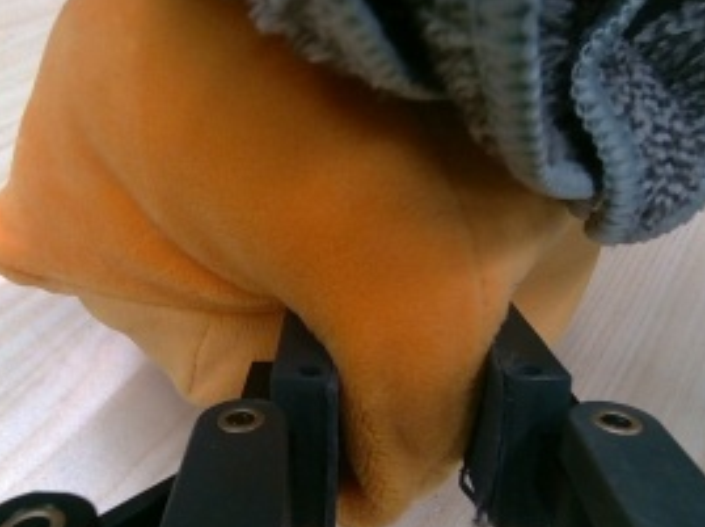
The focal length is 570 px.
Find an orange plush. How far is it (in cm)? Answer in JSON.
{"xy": [231, 192], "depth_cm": 7.9}
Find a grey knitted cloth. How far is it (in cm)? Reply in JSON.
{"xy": [640, 95], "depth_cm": 7.6}
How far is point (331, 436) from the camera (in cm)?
7.9
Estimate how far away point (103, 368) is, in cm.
16.6
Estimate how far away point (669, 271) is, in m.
0.209
